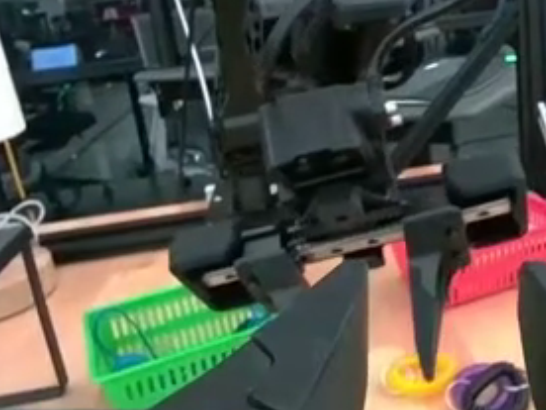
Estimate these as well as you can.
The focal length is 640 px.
**Question:** At what distance from the camera does the spot at pixel (361,24) appear?
(A) 12.9in
(B) 21.4in
**Answer:** (A) 12.9in

**Question:** Is the spot at pixel (351,377) nearer than 4.9in to the camera or not?
(A) Yes
(B) No
**Answer:** (A) Yes

**Question:** what depth is the spot at pixel (30,80) at
(A) 147.8in
(B) 241.2in
**Answer:** (A) 147.8in

**Question:** How far does the camera sit from the spot at pixel (204,294)?
(A) 6.6in
(B) 3.0in
(C) 14.5in
**Answer:** (C) 14.5in

**Question:** Could you estimate how far the spot at pixel (141,272) is from the camera?
(A) 61.8in
(B) 31.5in
**Answer:** (B) 31.5in

**Question:** how about the spot at pixel (351,228), is it farther than 6in from the camera
(A) Yes
(B) No
**Answer:** (A) Yes

**Question:** Depth estimate for the spot at pixel (123,141), please.
(A) 149.7in
(B) 326.8in
(C) 1557.5in
(D) 713.5in
**Answer:** (A) 149.7in

